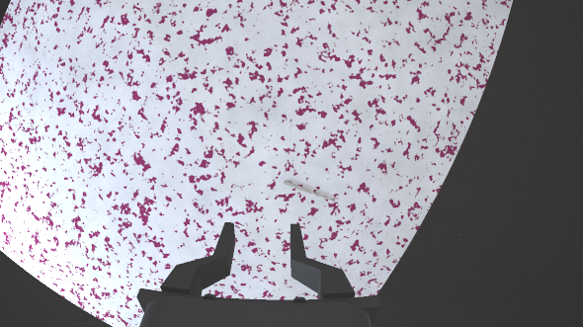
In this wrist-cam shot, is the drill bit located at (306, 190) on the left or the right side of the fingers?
right
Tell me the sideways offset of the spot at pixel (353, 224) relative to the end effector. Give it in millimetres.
right: 109 millimetres
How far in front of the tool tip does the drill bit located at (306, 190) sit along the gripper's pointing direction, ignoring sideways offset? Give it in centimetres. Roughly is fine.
23 centimetres
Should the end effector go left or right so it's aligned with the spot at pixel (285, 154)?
right
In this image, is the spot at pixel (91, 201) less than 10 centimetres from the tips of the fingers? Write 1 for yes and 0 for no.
0
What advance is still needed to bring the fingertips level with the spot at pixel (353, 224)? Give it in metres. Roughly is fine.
0.22 metres
